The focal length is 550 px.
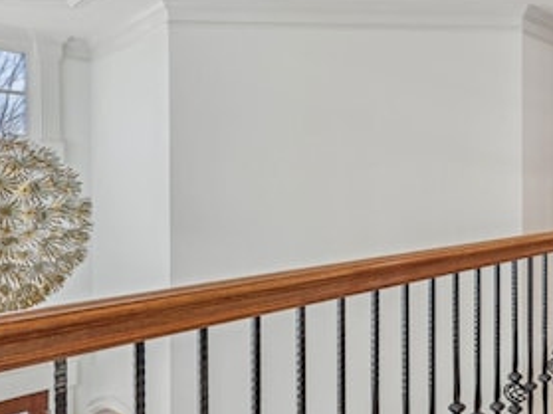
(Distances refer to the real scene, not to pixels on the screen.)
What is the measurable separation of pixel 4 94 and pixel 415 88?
3208 mm

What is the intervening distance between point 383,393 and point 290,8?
8.45 feet

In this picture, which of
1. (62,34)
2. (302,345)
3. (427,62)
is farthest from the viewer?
(62,34)

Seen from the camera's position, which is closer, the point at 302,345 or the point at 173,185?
the point at 302,345

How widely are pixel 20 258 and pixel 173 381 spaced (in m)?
1.56

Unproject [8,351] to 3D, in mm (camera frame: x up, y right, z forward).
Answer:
(-200, -355, 903)

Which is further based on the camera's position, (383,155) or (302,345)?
(383,155)

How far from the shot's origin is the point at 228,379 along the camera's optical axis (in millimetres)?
3815

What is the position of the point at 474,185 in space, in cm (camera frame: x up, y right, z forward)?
(15, 132, 348)

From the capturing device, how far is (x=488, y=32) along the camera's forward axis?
11.1ft

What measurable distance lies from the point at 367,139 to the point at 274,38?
896 mm

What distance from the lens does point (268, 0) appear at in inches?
140

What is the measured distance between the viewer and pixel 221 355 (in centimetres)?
379

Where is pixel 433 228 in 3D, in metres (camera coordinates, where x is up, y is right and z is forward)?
(-0.15, 1.05, 3.57)

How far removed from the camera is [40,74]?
16.1 ft

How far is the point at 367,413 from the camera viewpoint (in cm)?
359

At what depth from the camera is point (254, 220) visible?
379 centimetres

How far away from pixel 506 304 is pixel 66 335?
121 inches

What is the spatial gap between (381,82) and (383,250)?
3.70 feet

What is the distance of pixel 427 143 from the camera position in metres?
3.56

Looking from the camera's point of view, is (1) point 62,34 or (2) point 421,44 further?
(1) point 62,34

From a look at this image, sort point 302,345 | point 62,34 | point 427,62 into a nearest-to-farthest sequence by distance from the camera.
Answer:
point 302,345, point 427,62, point 62,34

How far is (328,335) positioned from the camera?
148 inches
